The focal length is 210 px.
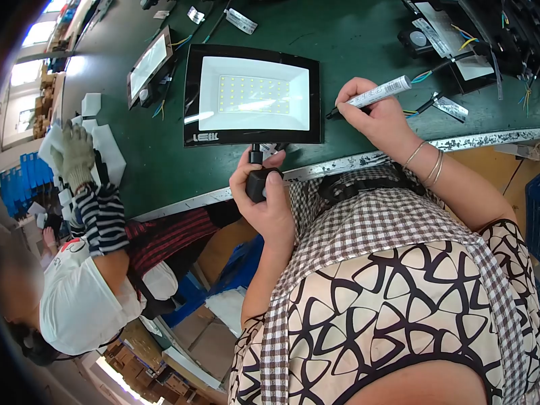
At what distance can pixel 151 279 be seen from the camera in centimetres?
46.1

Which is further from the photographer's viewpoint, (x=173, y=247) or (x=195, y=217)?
(x=195, y=217)

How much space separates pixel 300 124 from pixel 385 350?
275 mm

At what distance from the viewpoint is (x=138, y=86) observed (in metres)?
0.359

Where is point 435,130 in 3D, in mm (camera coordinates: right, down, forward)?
(248, -114, 226)

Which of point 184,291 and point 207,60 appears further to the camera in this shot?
point 184,291

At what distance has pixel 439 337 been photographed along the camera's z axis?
92 millimetres

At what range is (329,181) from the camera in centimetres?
36.2

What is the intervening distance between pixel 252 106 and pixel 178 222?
0.473 metres

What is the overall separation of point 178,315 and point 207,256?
551mm

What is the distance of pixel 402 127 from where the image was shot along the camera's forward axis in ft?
0.634

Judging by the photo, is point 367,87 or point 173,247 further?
point 173,247

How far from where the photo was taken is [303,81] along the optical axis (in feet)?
0.836

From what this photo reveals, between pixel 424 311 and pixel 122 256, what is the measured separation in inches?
20.00

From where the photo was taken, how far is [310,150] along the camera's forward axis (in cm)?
31.7

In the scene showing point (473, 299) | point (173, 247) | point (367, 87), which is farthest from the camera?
point (173, 247)

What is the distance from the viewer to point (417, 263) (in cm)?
13.0

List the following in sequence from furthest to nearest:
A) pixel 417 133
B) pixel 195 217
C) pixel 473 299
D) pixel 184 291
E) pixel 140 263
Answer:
1. pixel 184 291
2. pixel 195 217
3. pixel 140 263
4. pixel 417 133
5. pixel 473 299

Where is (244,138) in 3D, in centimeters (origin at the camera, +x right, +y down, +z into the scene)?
(-3.3, -7.8, 24.7)

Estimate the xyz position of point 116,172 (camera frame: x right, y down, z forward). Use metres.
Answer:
(-0.509, -0.093, 0.533)

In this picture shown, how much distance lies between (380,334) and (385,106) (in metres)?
0.230

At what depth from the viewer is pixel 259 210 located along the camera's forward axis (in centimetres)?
25.4

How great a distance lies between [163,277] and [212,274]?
1.095 metres
